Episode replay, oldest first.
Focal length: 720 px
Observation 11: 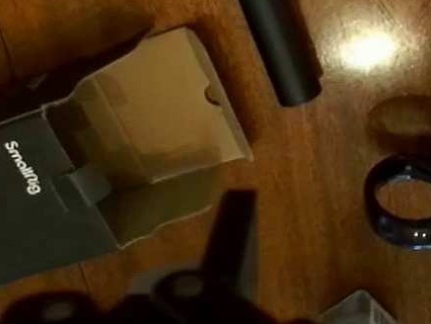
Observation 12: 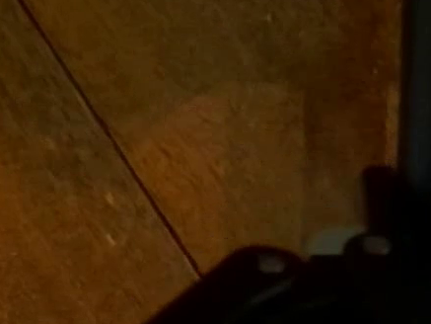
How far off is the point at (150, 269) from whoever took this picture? 10.6 inches
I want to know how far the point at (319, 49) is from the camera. 9.3 inches
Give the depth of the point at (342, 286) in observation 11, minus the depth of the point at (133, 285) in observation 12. 7.8 inches
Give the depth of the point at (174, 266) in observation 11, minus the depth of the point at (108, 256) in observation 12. 8.5 inches
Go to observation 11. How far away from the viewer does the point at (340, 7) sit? 14.9 inches
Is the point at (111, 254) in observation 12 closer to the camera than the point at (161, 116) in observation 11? yes
